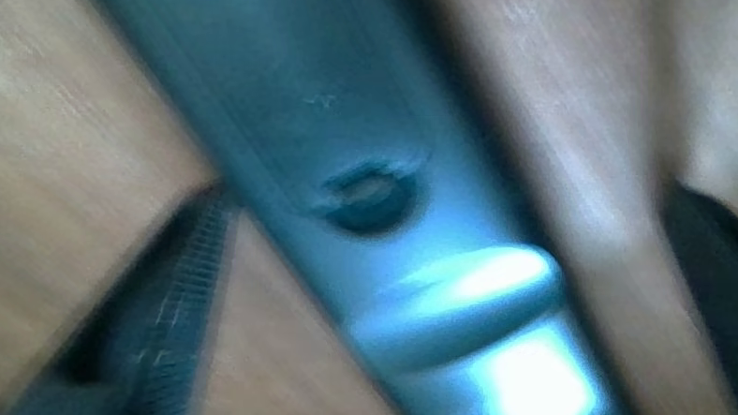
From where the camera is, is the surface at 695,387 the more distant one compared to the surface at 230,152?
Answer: yes
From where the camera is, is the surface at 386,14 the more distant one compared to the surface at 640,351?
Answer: no
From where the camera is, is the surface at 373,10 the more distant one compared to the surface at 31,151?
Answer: no
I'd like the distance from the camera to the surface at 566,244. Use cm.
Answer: ~13.0 centimeters
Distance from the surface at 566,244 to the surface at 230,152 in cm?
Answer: ~7.3 centimeters
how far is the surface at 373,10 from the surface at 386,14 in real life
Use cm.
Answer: ~0.2 centimeters
